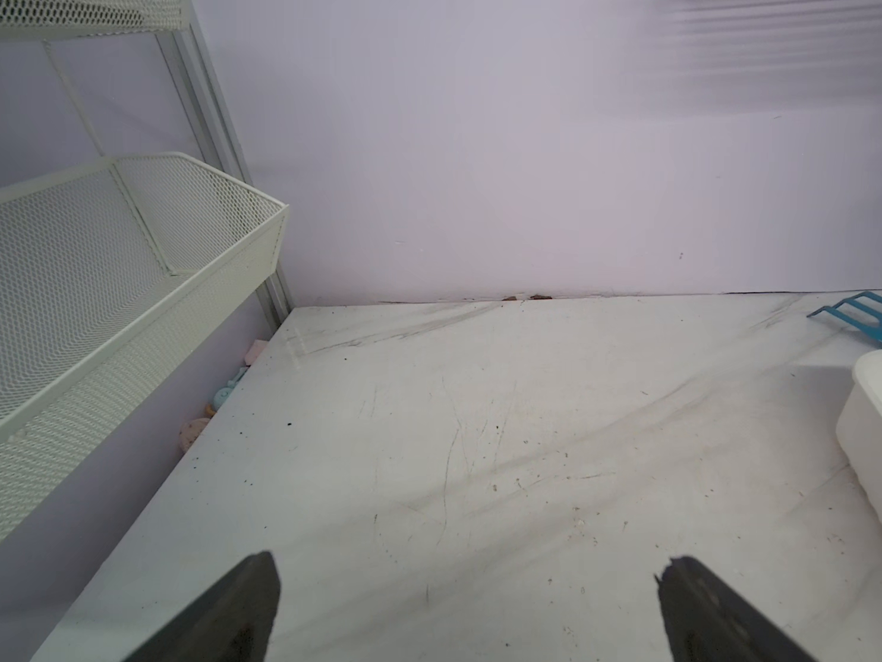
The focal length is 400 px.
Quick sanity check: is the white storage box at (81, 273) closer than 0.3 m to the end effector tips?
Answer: no
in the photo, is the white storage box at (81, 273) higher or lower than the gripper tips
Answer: higher
